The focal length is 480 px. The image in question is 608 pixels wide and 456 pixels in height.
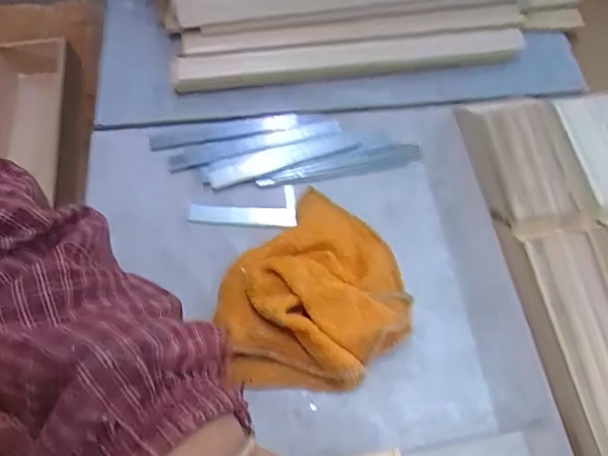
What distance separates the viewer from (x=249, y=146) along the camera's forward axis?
373 mm

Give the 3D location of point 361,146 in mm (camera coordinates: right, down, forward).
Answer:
(45, -64, 376)

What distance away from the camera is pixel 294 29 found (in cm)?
41.3

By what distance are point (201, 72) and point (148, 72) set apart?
124 millimetres

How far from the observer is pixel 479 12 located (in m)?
0.42

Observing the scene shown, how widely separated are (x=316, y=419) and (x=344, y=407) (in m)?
0.02

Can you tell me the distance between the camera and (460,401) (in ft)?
0.99

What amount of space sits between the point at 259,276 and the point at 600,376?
0.20m

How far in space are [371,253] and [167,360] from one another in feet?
0.59

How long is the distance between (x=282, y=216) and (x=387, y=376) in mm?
132

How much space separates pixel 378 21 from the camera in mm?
424

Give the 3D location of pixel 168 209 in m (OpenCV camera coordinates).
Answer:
(-0.102, -0.014, 0.361)

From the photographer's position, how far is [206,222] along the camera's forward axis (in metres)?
0.35

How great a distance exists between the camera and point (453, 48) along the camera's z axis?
16.13 inches

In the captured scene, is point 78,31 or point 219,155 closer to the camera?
point 219,155

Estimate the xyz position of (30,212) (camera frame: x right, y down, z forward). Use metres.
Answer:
(-0.124, -0.007, 0.217)

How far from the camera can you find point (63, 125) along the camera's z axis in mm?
769

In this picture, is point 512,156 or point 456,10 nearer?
point 512,156

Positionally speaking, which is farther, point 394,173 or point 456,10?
point 456,10

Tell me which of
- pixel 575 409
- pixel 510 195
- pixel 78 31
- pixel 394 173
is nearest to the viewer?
pixel 575 409

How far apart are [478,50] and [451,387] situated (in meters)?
0.28

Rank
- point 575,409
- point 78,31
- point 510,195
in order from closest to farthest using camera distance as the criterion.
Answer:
1. point 575,409
2. point 510,195
3. point 78,31

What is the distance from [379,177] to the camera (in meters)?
0.36
